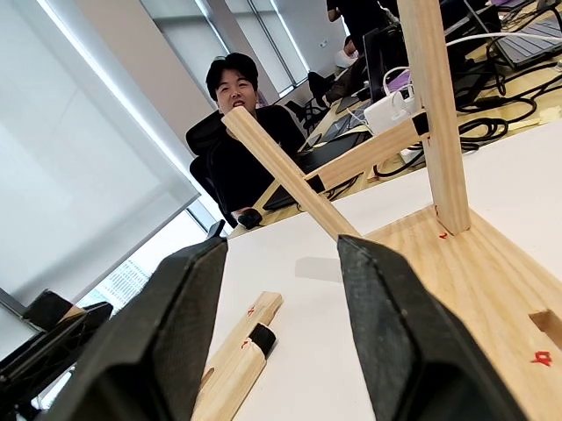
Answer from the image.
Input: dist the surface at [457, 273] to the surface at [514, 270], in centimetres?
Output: My estimate is 3.7cm.
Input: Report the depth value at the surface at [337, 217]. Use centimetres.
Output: The surface at [337, 217] sits about 27.3cm away.
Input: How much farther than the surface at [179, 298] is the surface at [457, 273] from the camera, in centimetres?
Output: That's about 15.9cm.
